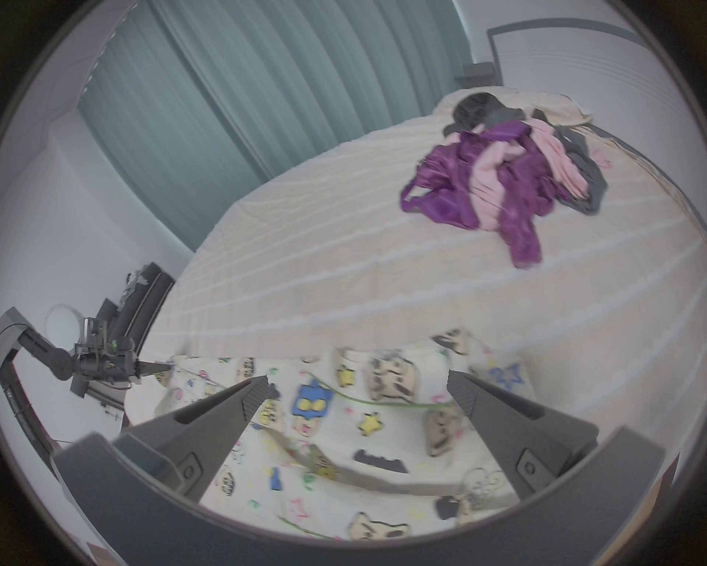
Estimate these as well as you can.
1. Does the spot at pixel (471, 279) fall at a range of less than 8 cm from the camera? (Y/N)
N
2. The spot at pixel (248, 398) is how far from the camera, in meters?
0.069 m
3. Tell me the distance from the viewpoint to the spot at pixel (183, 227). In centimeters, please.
171.2 cm
